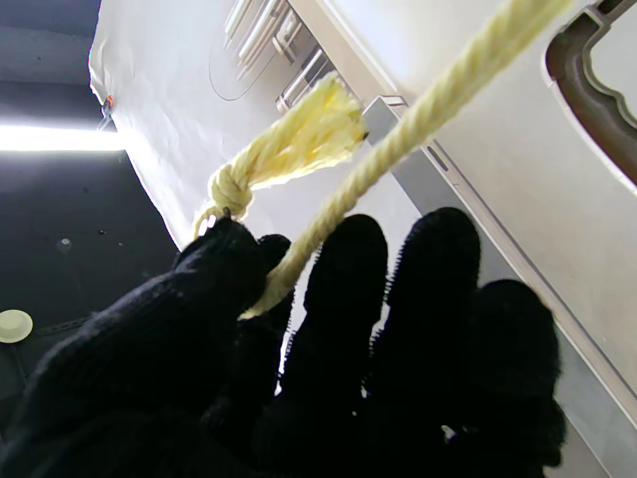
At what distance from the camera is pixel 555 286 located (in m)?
0.355

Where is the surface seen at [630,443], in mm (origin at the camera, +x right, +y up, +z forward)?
(281, -184, 334)

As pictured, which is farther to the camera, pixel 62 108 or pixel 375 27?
pixel 62 108

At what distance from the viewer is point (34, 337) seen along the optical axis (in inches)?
50.75

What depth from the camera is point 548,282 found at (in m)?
0.359

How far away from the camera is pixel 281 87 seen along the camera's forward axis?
0.525 meters

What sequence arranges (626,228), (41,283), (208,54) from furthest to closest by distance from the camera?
(41,283) → (208,54) → (626,228)

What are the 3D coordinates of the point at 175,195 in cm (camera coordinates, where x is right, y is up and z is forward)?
(-28.9, 8.7, 71.5)

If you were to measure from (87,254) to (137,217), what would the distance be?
1.050ft

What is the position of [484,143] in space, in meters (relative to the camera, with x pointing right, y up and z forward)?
(0.163, 0.094, 0.377)

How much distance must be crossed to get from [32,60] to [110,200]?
74.4 centimetres

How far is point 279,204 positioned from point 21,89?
1927 mm

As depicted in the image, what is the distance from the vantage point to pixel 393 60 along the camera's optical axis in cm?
42.3

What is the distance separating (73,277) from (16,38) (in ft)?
3.726

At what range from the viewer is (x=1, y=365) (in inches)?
46.41

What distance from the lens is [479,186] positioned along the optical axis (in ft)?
1.259

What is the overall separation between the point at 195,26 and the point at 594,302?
2.193 ft

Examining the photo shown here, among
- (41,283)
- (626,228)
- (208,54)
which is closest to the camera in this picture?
(626,228)

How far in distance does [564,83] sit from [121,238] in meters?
1.875

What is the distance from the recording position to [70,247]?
1.545 metres

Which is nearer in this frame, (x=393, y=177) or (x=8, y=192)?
(x=393, y=177)

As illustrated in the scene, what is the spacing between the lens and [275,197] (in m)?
0.562

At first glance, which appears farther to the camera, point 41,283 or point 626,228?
point 41,283
